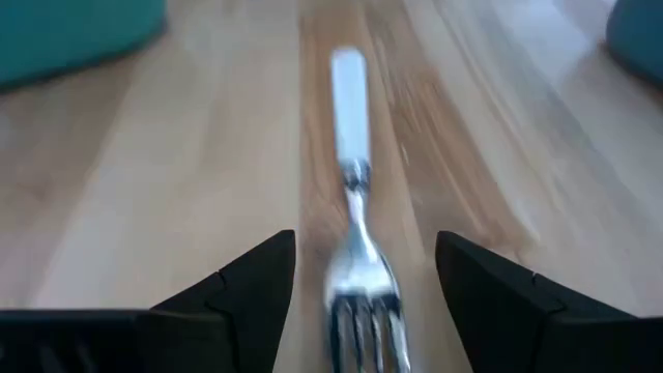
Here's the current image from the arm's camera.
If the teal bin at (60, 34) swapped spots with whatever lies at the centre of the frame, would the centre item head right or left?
Left

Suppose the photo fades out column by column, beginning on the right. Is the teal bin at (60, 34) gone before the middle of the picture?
No

